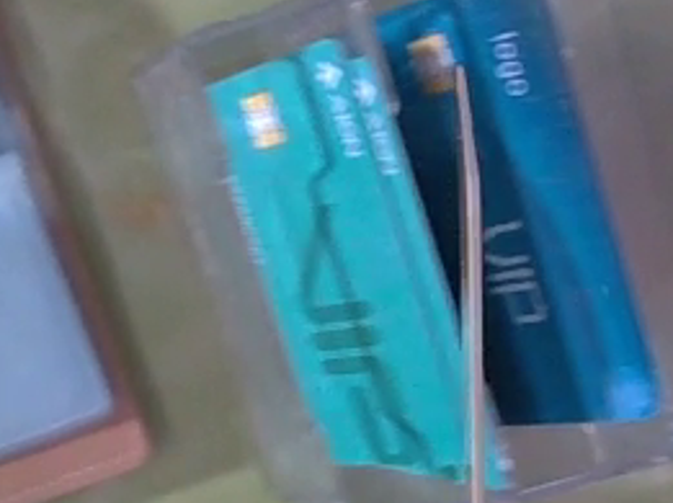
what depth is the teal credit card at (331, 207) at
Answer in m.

0.197 m

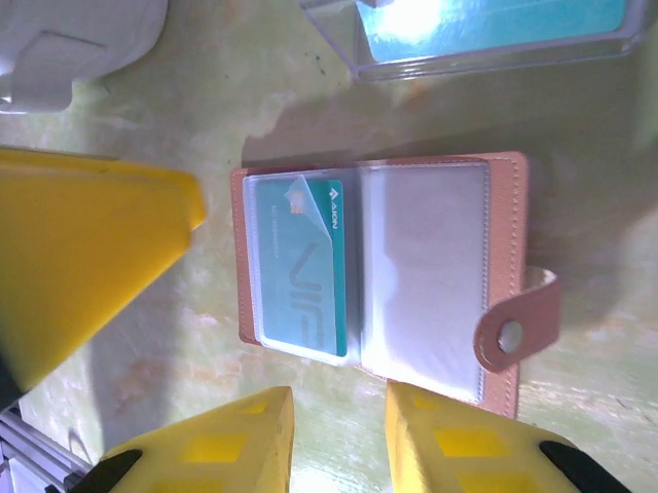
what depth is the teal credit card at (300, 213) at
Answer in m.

0.195 m

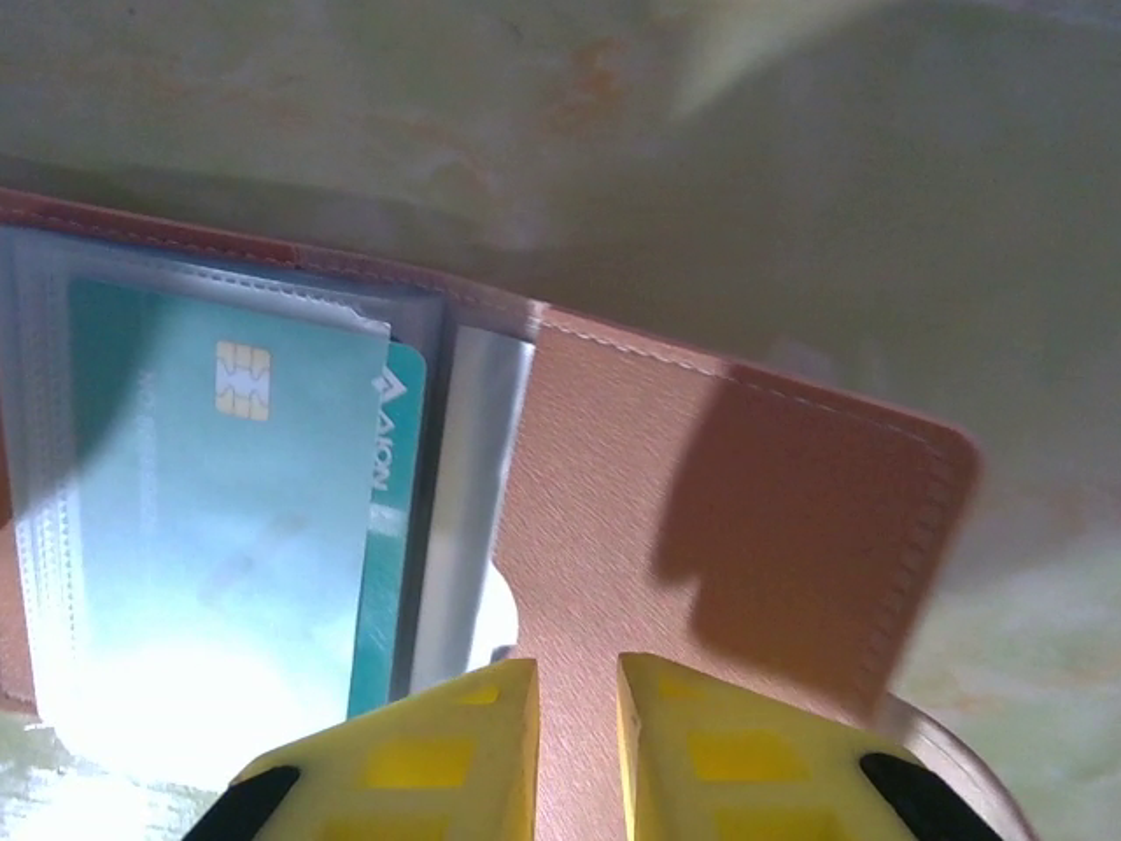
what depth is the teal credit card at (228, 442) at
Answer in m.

0.104 m

